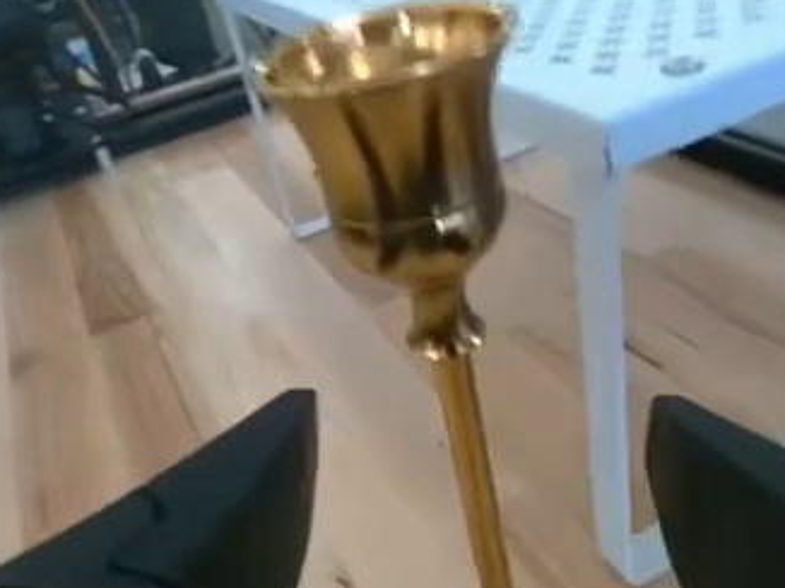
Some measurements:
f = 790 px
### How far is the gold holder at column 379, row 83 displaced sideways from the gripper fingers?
The horizontal offset in the image from the tool tip to the gold holder at column 379, row 83 is 0.5 inches to the left.

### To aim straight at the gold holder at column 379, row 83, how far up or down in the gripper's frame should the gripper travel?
In the wrist camera image, the vertical offset of the gold holder at column 379, row 83 from the gripper's pointing line is 1.8 inches up.

